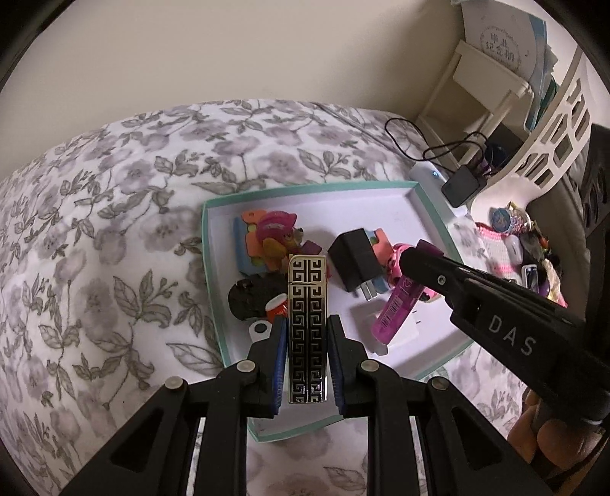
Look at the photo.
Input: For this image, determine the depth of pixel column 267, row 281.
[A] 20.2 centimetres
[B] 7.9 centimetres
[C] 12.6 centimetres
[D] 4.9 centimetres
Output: A
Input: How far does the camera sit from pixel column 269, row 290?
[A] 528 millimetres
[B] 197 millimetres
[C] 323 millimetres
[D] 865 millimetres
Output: B
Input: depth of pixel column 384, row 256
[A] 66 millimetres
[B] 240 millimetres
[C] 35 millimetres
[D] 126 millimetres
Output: B
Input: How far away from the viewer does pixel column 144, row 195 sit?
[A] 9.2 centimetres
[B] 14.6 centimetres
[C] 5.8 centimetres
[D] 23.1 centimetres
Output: D
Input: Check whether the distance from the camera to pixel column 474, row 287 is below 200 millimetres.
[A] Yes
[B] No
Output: A
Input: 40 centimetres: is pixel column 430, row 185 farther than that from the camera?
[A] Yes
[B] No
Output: B
